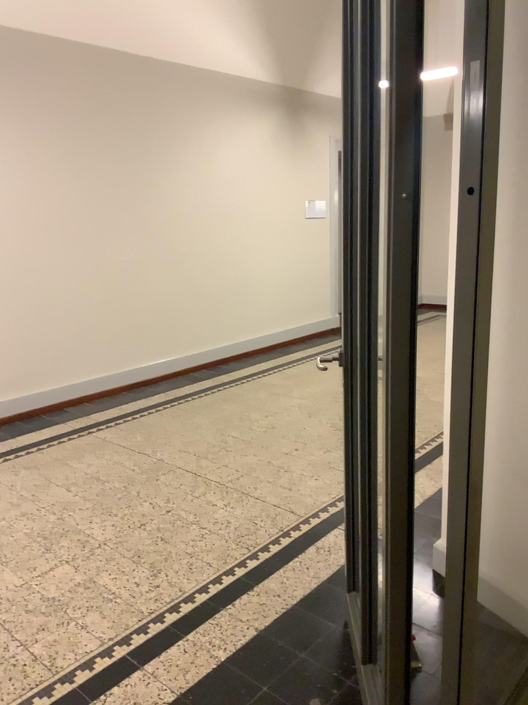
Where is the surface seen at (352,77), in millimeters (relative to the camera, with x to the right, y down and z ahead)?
(242, -724, 1584)

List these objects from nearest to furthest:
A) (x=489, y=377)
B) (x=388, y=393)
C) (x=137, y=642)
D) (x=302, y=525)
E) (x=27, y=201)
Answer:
1. (x=489, y=377)
2. (x=388, y=393)
3. (x=137, y=642)
4. (x=302, y=525)
5. (x=27, y=201)

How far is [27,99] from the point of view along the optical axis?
4.62 metres

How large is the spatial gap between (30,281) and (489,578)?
4.21 m

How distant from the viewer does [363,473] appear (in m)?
2.11

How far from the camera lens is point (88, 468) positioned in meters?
3.74

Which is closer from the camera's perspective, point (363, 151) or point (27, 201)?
point (363, 151)

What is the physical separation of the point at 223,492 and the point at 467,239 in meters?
2.55

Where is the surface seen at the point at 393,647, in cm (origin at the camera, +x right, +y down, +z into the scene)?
(30, 70, 136)

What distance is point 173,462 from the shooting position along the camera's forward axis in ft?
12.5

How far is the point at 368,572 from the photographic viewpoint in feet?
6.72

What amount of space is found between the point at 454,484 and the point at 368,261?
0.81 meters

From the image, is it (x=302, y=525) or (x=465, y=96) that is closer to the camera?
(x=465, y=96)

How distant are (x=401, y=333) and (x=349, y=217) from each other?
0.80m

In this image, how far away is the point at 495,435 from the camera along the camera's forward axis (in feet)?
4.09

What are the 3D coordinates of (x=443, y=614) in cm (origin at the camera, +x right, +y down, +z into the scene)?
(41, 61, 133)

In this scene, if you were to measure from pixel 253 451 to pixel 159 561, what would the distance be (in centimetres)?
136

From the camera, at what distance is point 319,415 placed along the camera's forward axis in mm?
4613

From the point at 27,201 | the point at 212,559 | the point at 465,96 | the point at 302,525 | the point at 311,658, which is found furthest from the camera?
the point at 27,201

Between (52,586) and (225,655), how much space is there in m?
0.89

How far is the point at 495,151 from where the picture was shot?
1.09 meters

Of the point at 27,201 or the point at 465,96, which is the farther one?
the point at 27,201

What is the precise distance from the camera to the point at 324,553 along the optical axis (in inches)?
107
